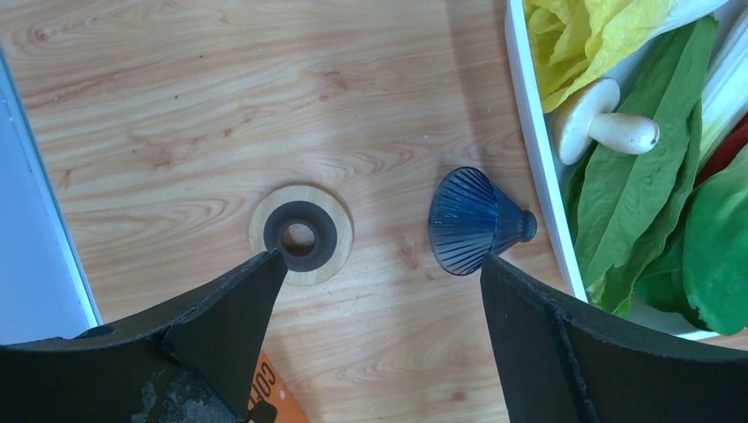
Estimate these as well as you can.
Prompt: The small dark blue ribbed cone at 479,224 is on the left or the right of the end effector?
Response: right

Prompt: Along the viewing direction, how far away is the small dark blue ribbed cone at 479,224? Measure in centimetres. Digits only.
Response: 33.0

